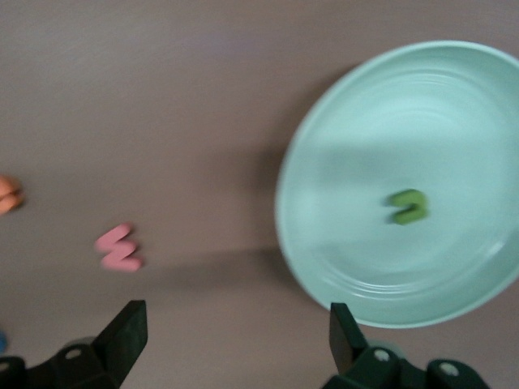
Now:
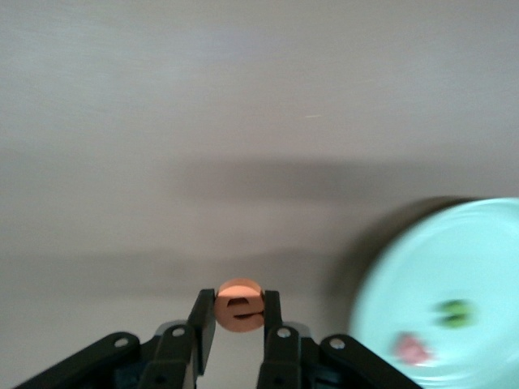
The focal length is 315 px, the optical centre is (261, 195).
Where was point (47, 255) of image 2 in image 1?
out of view
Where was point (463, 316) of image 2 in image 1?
[417, 207]
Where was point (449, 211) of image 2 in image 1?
[366, 65]
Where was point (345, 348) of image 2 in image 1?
on the gripper
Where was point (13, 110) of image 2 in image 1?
out of view
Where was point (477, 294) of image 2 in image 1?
[429, 181]
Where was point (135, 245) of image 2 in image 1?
[21, 151]
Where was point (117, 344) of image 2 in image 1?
on the gripper
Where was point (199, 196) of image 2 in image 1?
[80, 87]
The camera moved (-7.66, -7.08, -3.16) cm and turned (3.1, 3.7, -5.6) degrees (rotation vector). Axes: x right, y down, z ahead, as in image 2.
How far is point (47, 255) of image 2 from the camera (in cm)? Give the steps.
In image 1: out of view, so can't triangulate
Estimated depth ≈ 22.5 cm
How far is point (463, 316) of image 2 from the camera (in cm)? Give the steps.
In image 1: (417, 207)
Lens distortion: small
Without the rotation = (417, 207) rotated by (-3.1, -3.7, 5.6) degrees = (390, 237)
Parallax in y = 237 - 316 = -79 px
Pixels from centre = 237 - 195 = 42 px
Depth = (focal length * move down - pixels from centre * move ahead) / parallax = (315 * (-7.08) - 42 * (-3.16)) / (-79) = (-2230.2 - (-132.72)) / (-79) = -2097.48 / (-79) = 26.6 cm
